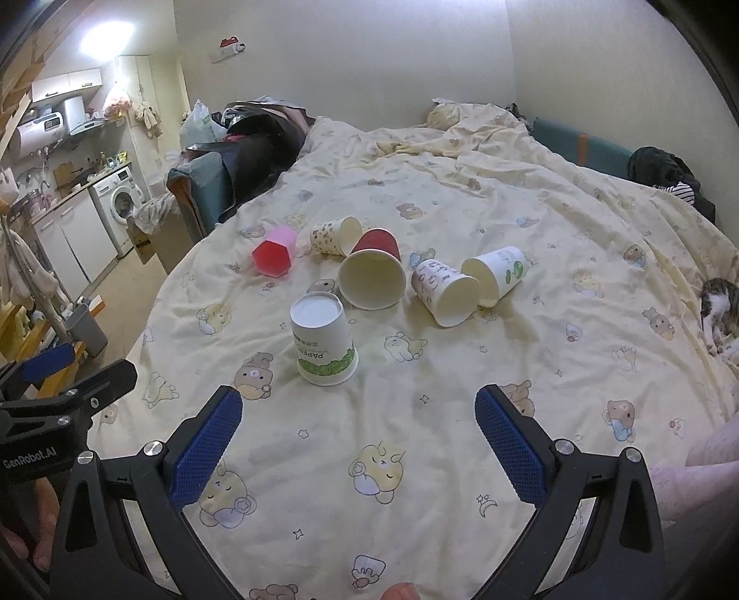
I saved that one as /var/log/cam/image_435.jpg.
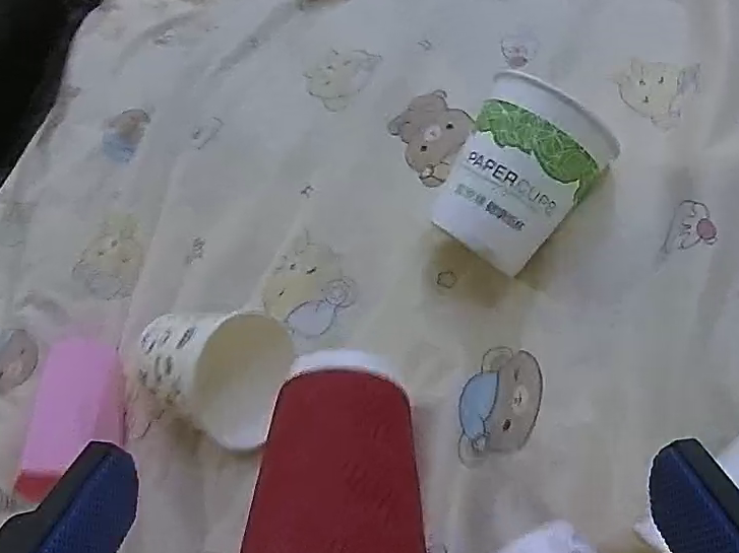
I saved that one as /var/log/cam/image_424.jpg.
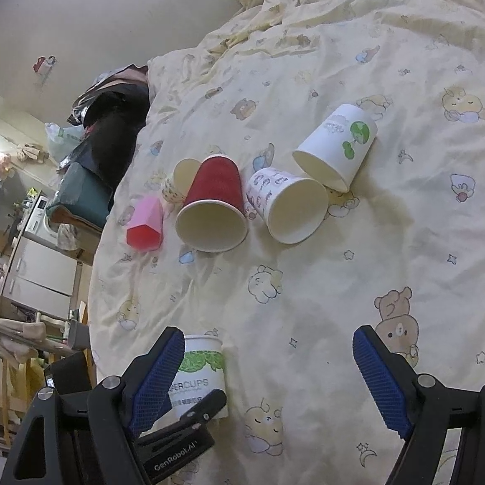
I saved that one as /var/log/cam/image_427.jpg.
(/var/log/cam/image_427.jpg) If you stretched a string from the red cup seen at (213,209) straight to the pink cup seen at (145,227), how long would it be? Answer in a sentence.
I get 18.1 cm.

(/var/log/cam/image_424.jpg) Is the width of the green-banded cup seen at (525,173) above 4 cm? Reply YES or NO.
YES

